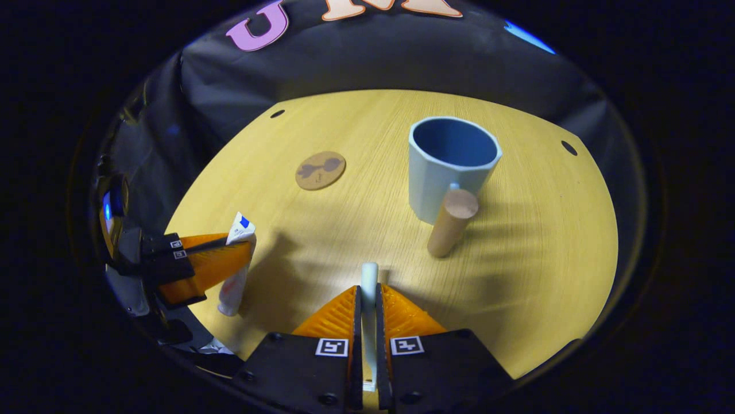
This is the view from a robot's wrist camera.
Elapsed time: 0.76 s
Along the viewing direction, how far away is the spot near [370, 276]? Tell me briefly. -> Around 5.2 in.
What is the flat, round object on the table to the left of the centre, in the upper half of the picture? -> It appears to be a brown coaster with a dark design on it.
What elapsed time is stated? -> 0.76 seconds
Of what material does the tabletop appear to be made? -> Light-coloured wood or wood laminate
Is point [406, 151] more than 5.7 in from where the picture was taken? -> yes
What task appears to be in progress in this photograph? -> Two grippers appear to be handling slender items, possibly to place them in a container on the table.
